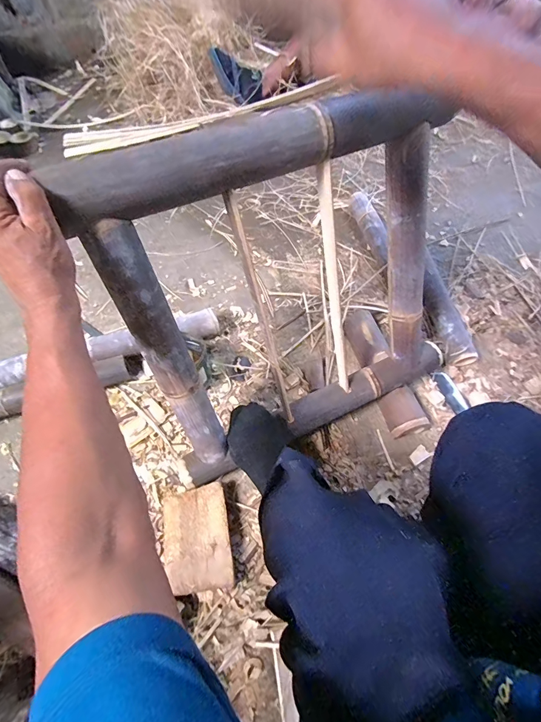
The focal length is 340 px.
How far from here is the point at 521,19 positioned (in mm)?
1108

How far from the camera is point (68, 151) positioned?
3.796 feet

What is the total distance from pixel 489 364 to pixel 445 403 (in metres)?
0.173

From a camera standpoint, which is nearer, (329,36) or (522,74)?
(522,74)

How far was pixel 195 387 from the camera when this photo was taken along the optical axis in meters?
0.538

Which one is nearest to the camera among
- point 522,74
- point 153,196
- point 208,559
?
point 522,74

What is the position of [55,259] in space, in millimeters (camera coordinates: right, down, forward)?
(-204, -97, 325)

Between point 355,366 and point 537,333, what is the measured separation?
0.481 metres

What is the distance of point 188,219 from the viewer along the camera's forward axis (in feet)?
3.496

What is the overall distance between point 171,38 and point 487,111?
1.482 meters

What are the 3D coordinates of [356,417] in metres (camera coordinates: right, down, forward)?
(0.194, 0.127, 0.773)

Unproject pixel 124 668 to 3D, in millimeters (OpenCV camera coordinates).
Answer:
(-74, 155, 173)

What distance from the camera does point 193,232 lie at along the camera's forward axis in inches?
41.10

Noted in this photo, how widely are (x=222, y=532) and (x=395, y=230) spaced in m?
0.605

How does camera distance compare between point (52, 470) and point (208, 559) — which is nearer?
point (52, 470)

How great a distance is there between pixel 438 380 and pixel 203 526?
0.613 metres

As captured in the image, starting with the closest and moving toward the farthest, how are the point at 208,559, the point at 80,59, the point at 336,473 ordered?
the point at 208,559
the point at 336,473
the point at 80,59

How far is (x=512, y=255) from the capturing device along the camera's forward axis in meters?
1.004

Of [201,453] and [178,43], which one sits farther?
[178,43]

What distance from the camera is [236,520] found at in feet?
2.173

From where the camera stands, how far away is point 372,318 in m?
0.845

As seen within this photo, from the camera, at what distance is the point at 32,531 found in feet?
0.745

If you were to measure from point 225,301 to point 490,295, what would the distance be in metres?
0.716
